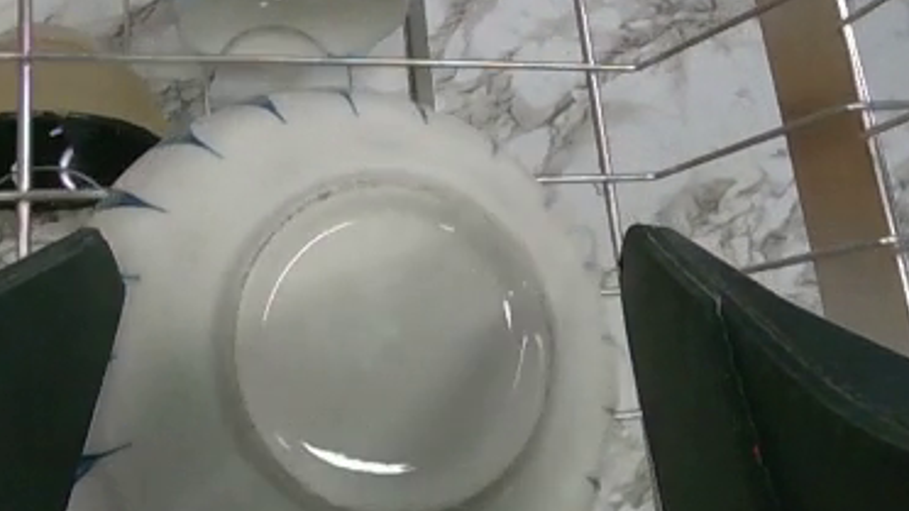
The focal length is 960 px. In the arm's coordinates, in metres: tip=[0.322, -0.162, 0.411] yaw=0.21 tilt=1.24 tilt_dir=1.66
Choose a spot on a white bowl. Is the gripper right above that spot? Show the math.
White bowl: at (338, 480)
Where the gripper would land: (360, 252)
Gap right in the picture ≈ -0.002 m
Gap up in the picture ≈ -0.034 m
Picture right, in the arm's axes = (cos(yaw), sin(yaw)) = (cos(0.21), sin(0.21)) = (0.978, 0.208)
Picture up, in the arm's axes = (-sin(yaw), cos(yaw)) = (-0.208, 0.978)
Move = gap right × picture right + gap up × picture up = -0.002 × (0.978, 0.208) + (-0.034) × (-0.208, 0.978) = (0.005, -0.034) m
New position = tip + move = (0.322, -0.162) + (0.005, -0.034) = (0.327, -0.196) m
Distance to move = √(0.005² + (-0.034)²) = 0.034 m
Lined up (within 0.02 m)? 0.034 ≥ 0.02, so no
